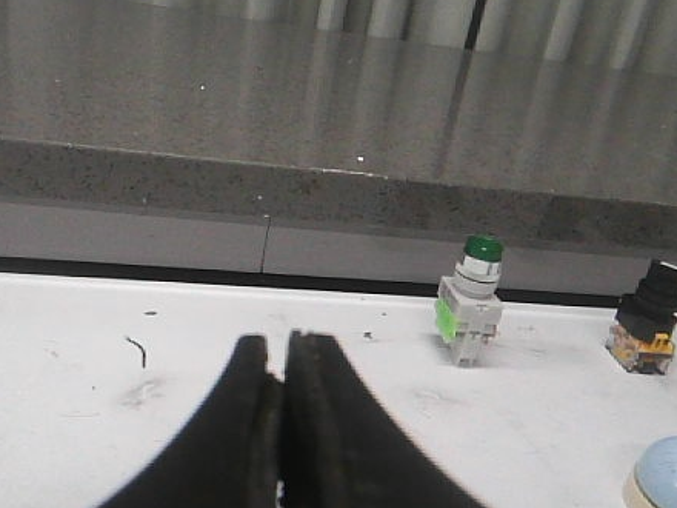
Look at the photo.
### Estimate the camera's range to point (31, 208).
49.1 cm

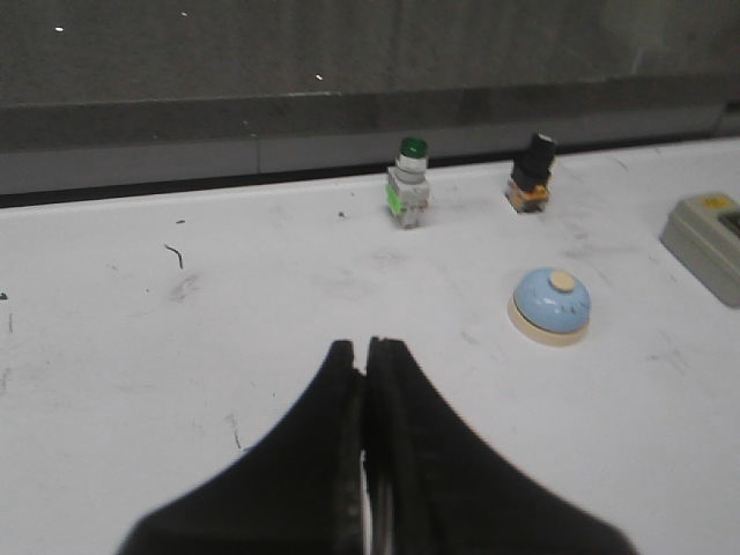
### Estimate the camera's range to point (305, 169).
57.9 cm

